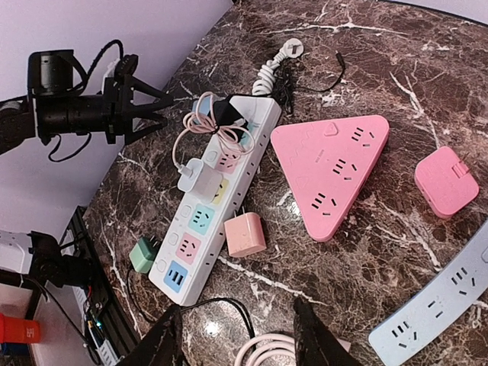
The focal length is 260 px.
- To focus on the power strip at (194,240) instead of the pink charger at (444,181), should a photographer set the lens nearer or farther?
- farther
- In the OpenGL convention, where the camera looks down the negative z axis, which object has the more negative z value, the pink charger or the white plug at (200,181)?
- the white plug
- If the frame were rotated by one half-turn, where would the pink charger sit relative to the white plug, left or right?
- left
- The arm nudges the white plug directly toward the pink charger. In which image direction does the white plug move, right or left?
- right
